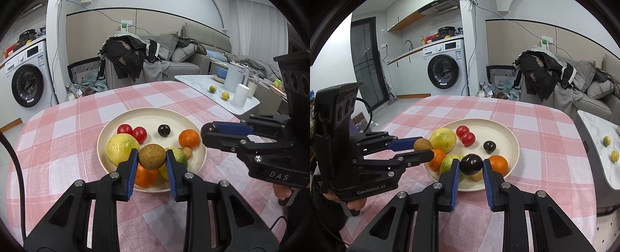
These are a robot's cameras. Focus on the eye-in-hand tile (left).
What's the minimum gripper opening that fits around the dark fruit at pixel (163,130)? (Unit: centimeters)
3.1 centimeters
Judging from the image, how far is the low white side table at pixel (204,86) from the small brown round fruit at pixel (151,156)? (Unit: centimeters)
99.0 centimeters
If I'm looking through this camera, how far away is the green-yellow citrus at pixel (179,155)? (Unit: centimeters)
18.0 centimeters
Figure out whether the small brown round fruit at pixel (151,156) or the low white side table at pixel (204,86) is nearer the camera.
the small brown round fruit
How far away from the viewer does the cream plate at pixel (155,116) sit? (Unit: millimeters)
331 millimeters
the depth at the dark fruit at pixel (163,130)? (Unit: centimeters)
27.4 centimeters
